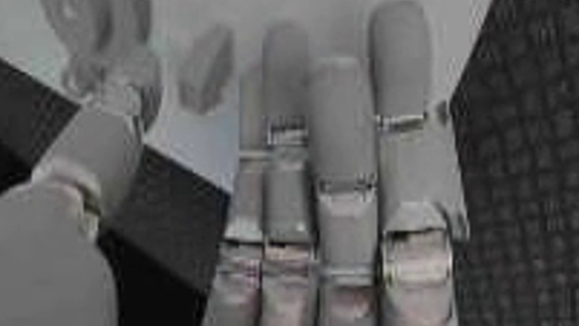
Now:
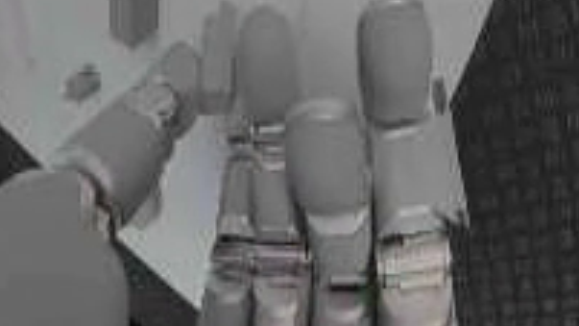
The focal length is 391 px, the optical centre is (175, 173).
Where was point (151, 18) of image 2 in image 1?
out of view
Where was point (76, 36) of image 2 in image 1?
out of view
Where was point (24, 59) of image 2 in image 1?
out of view
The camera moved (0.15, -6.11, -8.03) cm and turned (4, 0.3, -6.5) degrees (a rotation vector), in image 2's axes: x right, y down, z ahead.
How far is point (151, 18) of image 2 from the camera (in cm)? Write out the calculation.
Match in image 1: out of view, so can't triangulate
Estimated depth ≈ 14.9 cm
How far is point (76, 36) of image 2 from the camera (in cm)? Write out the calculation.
Match in image 1: out of view, so can't triangulate
Estimated depth ≈ 21.1 cm
